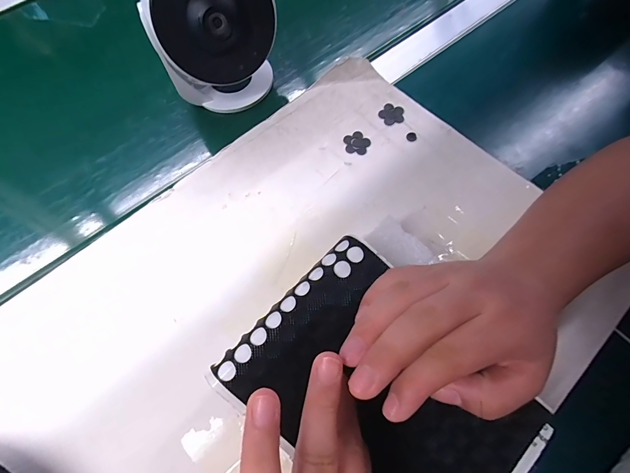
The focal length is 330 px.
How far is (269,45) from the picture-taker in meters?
0.321

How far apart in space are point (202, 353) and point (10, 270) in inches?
7.69

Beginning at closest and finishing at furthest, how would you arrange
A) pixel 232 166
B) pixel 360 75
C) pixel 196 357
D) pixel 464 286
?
pixel 464 286 < pixel 196 357 < pixel 232 166 < pixel 360 75

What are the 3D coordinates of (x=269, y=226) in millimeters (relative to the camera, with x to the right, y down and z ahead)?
(-41, -9, 297)

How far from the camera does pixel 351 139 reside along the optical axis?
0.333m

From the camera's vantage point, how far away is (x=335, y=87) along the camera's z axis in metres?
0.359

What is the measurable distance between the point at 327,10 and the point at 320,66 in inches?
4.61

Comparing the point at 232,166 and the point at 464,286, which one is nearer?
the point at 464,286

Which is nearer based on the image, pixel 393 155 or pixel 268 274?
pixel 268 274

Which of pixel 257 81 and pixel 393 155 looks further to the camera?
pixel 257 81

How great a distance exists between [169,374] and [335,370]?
16.7 cm

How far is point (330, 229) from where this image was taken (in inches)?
11.54

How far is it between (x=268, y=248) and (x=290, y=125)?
0.452 ft

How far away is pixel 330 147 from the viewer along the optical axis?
0.331 metres

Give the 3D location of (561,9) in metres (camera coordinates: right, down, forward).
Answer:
(0.343, -0.315, 0.459)

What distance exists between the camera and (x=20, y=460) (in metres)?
0.225

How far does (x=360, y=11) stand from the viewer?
1.415 ft

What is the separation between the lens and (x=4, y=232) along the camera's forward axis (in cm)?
30.8

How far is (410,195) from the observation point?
30.9cm

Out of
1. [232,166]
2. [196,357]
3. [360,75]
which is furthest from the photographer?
[360,75]

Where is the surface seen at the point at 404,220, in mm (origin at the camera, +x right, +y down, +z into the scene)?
(81, -15, 298)

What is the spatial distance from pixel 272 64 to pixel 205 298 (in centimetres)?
28.2

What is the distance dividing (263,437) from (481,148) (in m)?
0.320
